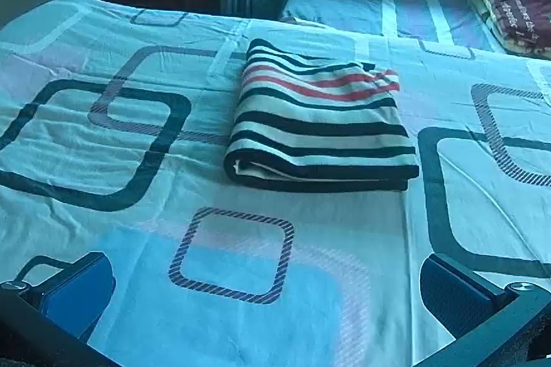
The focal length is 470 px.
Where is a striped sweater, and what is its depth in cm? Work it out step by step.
Location: (315, 125)
Endpoints: (236, 108), (412, 146)
Size in the image = √((412 − 236)² + (146 − 108)²) = 180 px
Actual size ≈ 20.2 cm
Distance = focal length × actual size ÷ size in the image = 470 × 20.2 ÷ 180 = 52.7 cm
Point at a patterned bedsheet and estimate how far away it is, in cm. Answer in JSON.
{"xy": [77, 134], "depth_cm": 52.7}
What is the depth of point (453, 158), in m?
0.52
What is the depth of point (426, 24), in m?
1.64
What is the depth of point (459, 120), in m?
0.59
